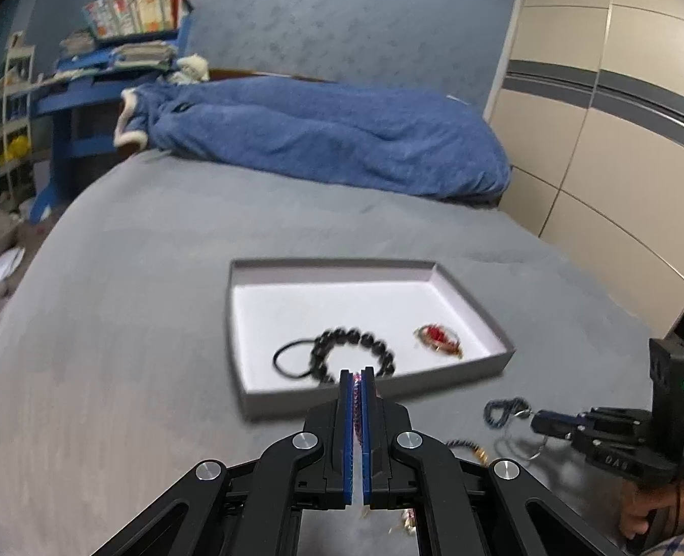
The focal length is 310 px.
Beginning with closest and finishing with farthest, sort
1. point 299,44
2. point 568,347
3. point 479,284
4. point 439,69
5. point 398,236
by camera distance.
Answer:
1. point 568,347
2. point 479,284
3. point 398,236
4. point 299,44
5. point 439,69

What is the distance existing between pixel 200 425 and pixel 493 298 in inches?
18.37

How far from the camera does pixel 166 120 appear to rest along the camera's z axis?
77.0 centimetres

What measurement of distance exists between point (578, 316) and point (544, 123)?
1.478 m

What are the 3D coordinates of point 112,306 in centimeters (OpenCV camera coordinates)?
(-25.8, 2.6, 27.9)

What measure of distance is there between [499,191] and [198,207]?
100.4 cm

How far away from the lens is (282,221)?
1.854ft

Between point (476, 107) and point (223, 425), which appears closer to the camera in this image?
point (223, 425)

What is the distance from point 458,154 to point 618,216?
2.761 ft

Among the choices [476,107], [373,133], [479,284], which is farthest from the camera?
[476,107]

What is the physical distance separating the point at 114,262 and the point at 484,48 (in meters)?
2.270

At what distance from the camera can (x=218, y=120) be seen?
83.5 cm

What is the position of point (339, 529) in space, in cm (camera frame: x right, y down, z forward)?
(-0.4, 16.4, 15.6)

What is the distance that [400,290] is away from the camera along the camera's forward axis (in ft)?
1.395

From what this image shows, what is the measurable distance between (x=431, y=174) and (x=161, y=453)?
41.16 inches

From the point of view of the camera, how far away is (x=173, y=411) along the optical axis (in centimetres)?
20.6

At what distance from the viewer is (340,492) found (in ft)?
0.204

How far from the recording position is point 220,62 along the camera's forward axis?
4.232ft

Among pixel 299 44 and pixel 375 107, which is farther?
pixel 299 44

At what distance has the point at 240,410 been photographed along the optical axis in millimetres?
225

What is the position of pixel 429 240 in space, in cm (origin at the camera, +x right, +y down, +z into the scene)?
(18.5, -8.1, 64.2)

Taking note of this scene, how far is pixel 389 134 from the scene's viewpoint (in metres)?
1.035

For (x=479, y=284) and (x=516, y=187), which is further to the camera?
(x=516, y=187)
